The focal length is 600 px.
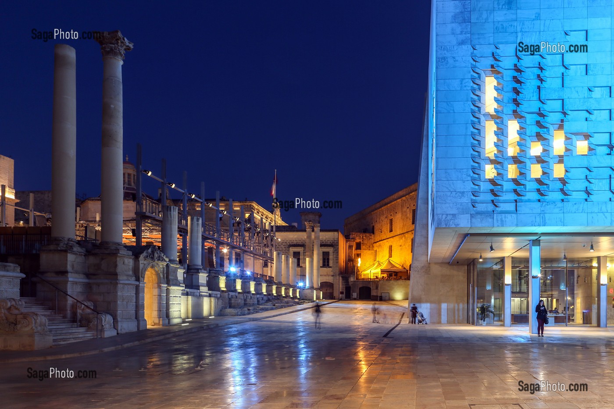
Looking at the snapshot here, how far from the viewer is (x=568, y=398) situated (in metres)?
10.3

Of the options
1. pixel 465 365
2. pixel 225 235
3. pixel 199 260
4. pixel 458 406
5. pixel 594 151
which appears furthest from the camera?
pixel 225 235

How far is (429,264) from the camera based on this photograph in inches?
1548

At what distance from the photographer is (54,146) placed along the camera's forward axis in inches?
893

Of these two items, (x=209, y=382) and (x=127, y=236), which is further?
(x=127, y=236)

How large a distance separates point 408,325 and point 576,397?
2437cm

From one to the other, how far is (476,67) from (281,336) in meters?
13.6

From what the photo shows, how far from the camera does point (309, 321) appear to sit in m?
35.2

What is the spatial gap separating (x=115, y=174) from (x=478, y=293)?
22842 mm

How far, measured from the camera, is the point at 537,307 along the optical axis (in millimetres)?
25578

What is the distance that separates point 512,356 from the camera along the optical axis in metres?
16.9

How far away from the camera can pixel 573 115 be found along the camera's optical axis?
23828 mm

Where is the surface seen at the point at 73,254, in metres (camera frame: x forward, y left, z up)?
(22.36, 8.73, -1.87)

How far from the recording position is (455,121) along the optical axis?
24.5m

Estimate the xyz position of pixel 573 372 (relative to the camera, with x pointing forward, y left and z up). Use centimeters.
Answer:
(1349, -601, -379)

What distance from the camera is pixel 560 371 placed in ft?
44.8

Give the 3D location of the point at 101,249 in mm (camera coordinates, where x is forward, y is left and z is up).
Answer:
(23781, 8190, -1797)

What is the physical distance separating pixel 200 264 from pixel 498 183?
2117 centimetres

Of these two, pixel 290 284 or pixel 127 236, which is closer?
pixel 127 236

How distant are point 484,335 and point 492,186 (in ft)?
21.6

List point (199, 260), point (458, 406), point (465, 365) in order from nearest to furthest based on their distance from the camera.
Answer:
point (458, 406) → point (465, 365) → point (199, 260)

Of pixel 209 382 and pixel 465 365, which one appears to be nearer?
pixel 209 382

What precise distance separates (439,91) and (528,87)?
3498 millimetres
